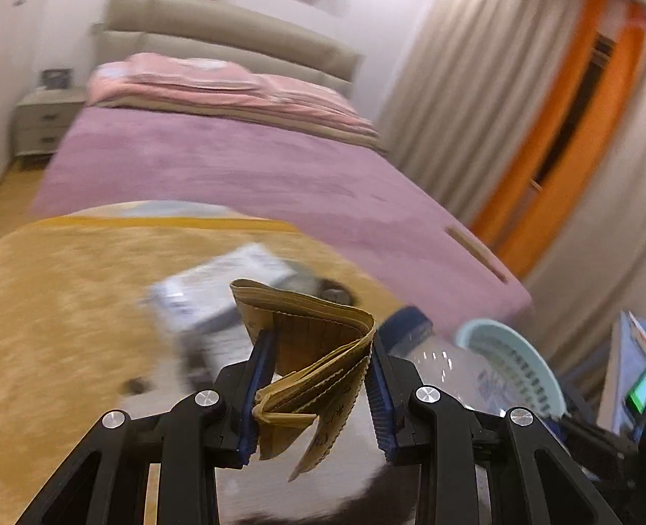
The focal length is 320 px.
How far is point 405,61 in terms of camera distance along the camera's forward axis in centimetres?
234.4

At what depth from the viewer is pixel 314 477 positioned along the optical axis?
0.645 feet

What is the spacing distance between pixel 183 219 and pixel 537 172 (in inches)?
79.25

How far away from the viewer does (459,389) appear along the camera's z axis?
0.15 m

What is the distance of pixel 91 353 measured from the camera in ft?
0.64

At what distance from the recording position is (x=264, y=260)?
0.996 feet

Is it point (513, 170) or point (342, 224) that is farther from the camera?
point (513, 170)

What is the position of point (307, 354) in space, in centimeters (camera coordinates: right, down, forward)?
(-0.6, 3.4, 11.5)

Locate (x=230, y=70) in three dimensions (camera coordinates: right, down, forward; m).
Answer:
(-0.479, -1.004, 1.384)

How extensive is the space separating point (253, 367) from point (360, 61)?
2.63m

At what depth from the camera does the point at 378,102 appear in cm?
259.1

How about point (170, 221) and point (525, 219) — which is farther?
point (525, 219)

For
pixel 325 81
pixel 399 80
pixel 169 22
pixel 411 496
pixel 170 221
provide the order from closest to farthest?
pixel 411 496
pixel 170 221
pixel 169 22
pixel 325 81
pixel 399 80

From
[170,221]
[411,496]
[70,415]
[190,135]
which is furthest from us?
[190,135]

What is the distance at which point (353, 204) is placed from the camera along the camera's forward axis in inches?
43.34

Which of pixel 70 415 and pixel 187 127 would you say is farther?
pixel 187 127

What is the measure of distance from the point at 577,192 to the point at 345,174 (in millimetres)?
1384

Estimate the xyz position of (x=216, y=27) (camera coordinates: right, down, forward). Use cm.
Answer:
(-64.9, -144.2, 147.4)

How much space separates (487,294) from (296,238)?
33.30 inches

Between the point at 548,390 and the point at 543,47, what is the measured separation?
82.33 inches

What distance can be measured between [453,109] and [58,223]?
93.47 inches

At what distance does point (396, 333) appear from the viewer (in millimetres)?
166

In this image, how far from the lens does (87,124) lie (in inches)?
33.96
